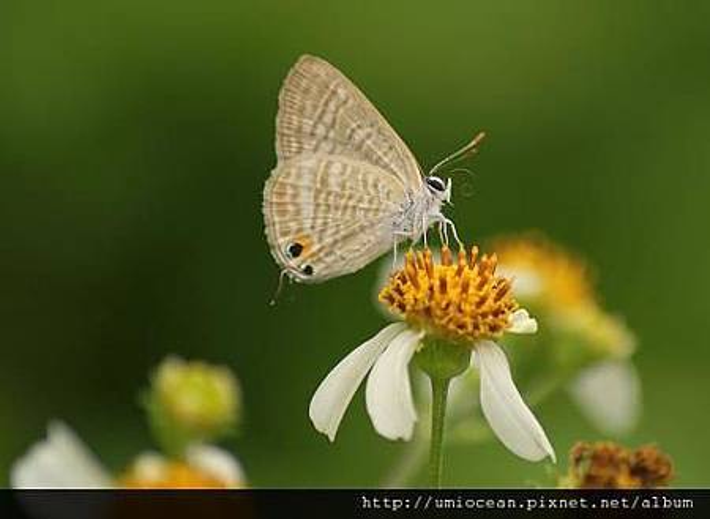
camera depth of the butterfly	236 mm
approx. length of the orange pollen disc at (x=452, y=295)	11 mm
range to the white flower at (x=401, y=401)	209 mm
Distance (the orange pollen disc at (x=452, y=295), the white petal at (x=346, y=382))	14 mm
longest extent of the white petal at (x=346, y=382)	11 mm
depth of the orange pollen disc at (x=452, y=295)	219 mm
